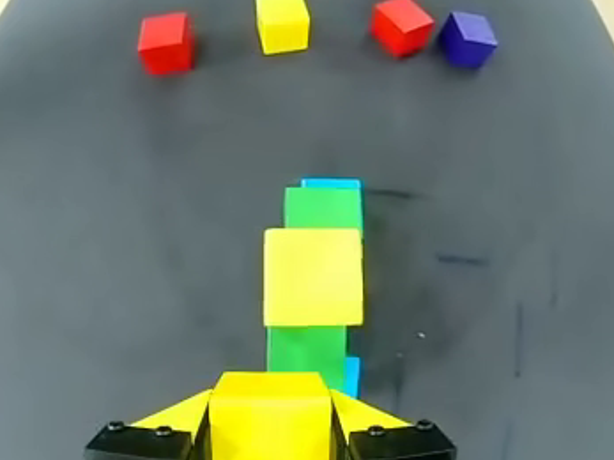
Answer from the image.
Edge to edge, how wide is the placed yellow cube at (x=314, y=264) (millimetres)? 30 mm.
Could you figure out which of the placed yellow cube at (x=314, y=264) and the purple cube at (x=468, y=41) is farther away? The purple cube.
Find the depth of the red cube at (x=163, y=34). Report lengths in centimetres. 19.7 cm.
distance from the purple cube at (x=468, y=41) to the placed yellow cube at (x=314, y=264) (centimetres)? 21.1 cm.
